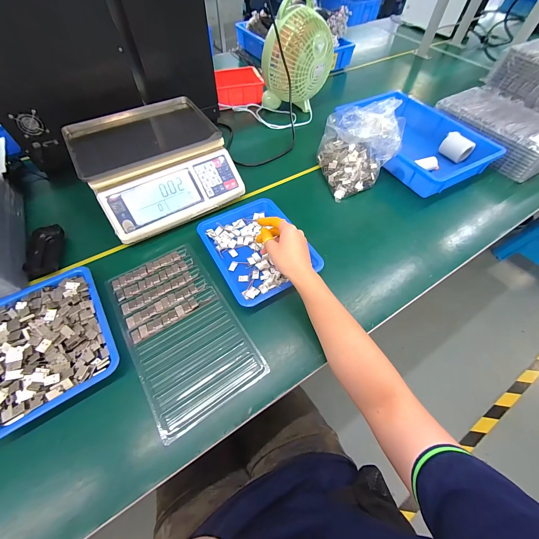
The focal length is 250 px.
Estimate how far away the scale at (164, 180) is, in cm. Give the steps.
Edges: (89, 187), (221, 132)
True span ~ 32.1 cm
Span in the image = sqrt((221 - 89)**2 + (187 - 132)**2) = 143 px
Depth = focal length * true span / span in the image = 250 * 32.1 / 143 = 56.1 cm
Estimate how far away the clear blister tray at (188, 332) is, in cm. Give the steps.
Edges: (128, 270), (218, 408)
True span ~ 27.3 cm
Span in the image = sqrt((218 - 128)**2 + (408 - 270)**2) = 165 px
Depth = focal length * true span / span in the image = 250 * 27.3 / 165 = 41.4 cm
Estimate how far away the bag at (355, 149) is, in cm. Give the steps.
Edges: (352, 105), (352, 195)
True span ~ 20.9 cm
Span in the image = 195 - 105 = 90 px
Depth = focal length * true span / span in the image = 250 * 20.9 / 90 = 58.1 cm
